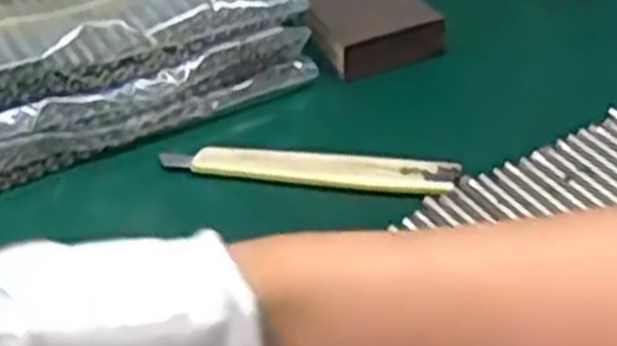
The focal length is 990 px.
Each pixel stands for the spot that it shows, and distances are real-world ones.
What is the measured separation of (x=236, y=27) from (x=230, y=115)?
5.0 cm

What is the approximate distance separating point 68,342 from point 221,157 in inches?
7.85

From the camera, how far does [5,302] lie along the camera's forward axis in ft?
0.938

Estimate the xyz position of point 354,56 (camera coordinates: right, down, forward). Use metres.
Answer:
(0.024, -0.062, 0.528)

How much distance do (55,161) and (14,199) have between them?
2.6 centimetres

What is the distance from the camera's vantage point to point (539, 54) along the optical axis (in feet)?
2.281

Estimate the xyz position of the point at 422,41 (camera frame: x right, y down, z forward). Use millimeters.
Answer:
(61, -70, 525)

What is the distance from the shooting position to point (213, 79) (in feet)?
1.633

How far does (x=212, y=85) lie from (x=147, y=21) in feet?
0.152

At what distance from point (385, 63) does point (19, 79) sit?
192 millimetres

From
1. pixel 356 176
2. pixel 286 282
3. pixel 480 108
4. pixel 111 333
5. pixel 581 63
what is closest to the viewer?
pixel 111 333

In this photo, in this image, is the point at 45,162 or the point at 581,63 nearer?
the point at 45,162

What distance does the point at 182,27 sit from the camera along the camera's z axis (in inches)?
18.69

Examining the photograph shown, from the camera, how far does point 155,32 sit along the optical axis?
0.473m

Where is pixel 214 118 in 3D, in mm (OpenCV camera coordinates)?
(-48, -28, 506)

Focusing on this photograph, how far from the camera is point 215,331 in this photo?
0.300 m

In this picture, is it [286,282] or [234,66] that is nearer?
[286,282]

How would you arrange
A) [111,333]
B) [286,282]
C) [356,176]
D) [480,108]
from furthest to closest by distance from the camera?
[480,108] → [356,176] → [286,282] → [111,333]

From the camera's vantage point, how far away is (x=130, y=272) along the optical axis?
0.311 m

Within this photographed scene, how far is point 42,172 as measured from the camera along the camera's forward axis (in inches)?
18.61

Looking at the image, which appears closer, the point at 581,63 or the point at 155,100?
the point at 155,100

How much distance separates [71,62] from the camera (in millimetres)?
456

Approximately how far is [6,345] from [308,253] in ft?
0.312
